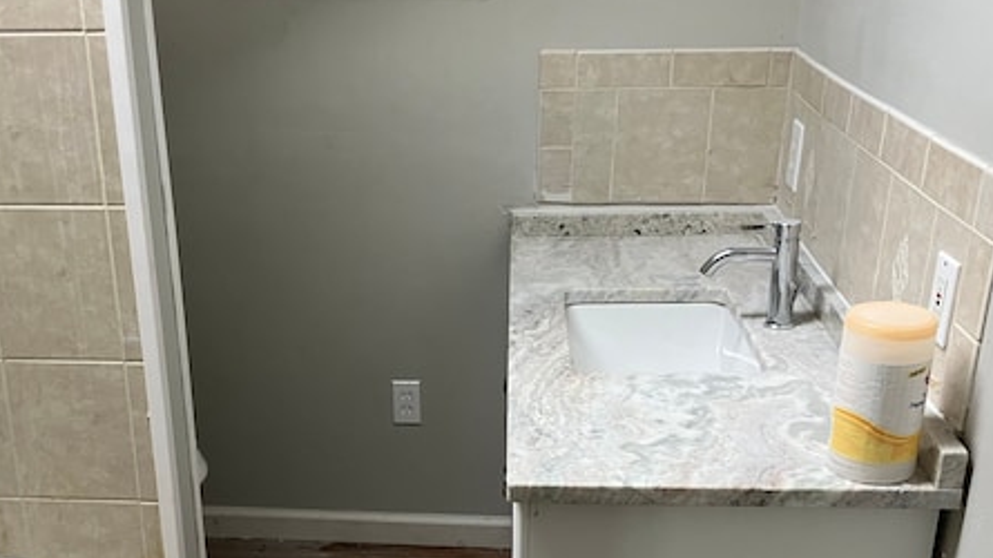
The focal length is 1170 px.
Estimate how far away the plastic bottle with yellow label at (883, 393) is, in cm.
141.2
